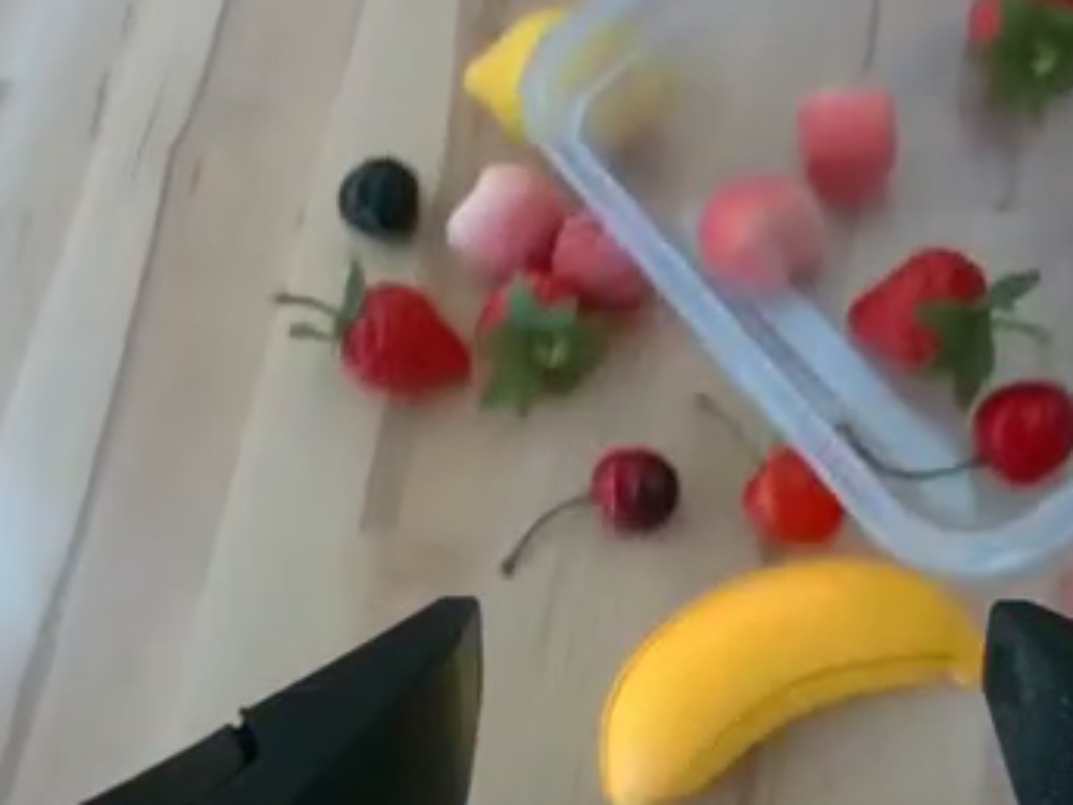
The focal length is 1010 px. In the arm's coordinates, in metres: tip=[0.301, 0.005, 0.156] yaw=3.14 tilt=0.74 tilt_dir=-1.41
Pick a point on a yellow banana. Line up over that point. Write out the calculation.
Yellow banana: at (775, 659)
Going straight down, the gripper lands at: (785, 769)
Error right in the image ≈ 0.000 m
Error up in the image ≈ 0.021 m
Image right, in the arm's axes = (cos(yaw), sin(yaw)) = (cos(3.14), sin(3.14)) = (-1.000, 0.002)
Image up, in the arm's axes = (-sin(yaw), cos(yaw)) = (-0.002, -1.000)
Move = error right · image right + error up · image up = 0.000 · (-1.000, 0.002) + 0.021 · (-0.002, -1.000) = (0.000, -0.021) m
Target = tip + move = (0.301, 0.005) + (0.000, -0.021) = (0.301, -0.016) m
Length of the move = √(0.000² + (-0.021)²) = 0.021 m
Lined up before moving (within 0.02 m)? 0.021 ≥ 0.02, so no
